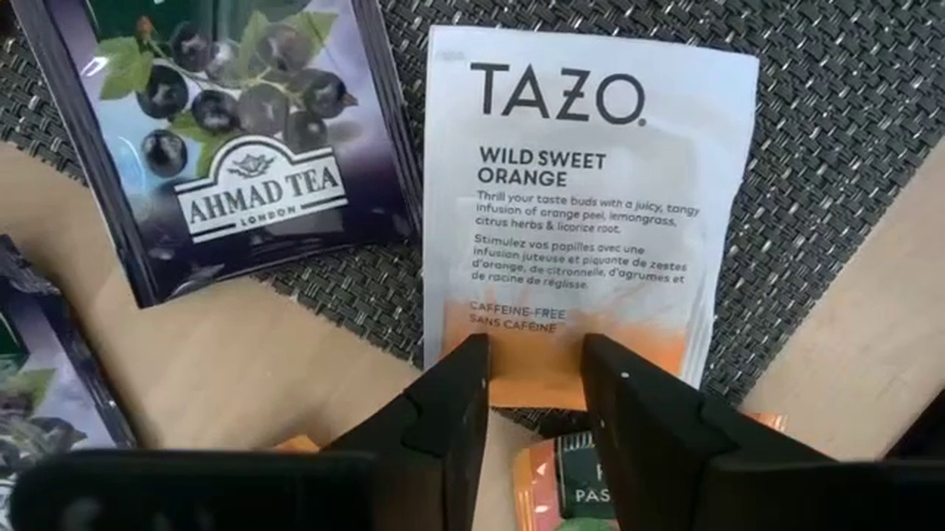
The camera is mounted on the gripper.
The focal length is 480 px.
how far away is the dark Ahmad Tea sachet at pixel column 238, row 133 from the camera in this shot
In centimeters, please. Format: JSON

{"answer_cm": 9.9}

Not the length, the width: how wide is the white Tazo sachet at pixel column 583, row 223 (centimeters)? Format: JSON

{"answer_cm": 6.9}

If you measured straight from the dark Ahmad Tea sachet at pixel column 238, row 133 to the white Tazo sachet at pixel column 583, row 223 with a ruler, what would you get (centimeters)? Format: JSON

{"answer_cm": 7.6}

